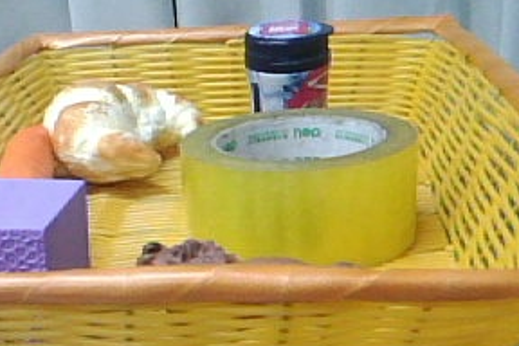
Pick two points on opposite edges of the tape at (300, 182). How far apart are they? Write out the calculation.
Real size ≈ 10.5 cm
Opposite edges: (181, 177), (417, 191)
Size in the image = √((417 − 181)² + (191 − 177)²) = 236 px
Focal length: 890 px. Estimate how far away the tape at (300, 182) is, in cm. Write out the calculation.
Distance = focal length × real size ÷ size in the image = 890 × 10.5 ÷ 236 = 39.6 cm
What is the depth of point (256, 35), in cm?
48.4
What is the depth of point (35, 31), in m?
0.747
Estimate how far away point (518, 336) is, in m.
0.274
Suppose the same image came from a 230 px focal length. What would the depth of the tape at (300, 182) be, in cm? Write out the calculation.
Distance = focal length × real size ÷ size in the image = 230 × 10.5 ÷ 236 = 10.2 cm
